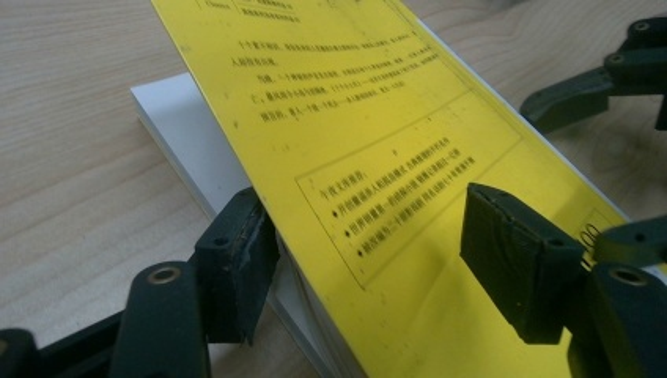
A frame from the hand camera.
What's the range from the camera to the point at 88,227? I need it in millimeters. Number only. 115
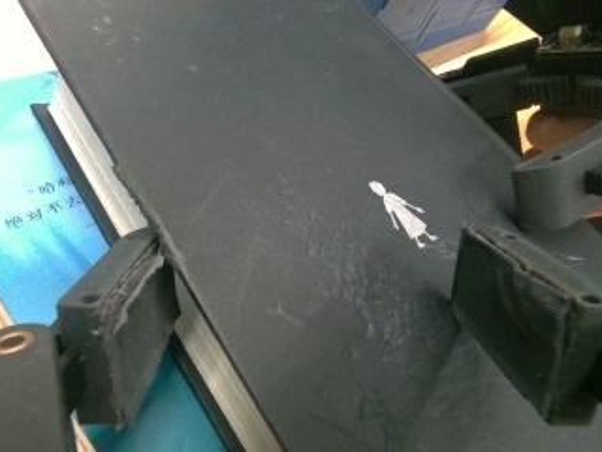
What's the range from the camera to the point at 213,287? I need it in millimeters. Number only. 79
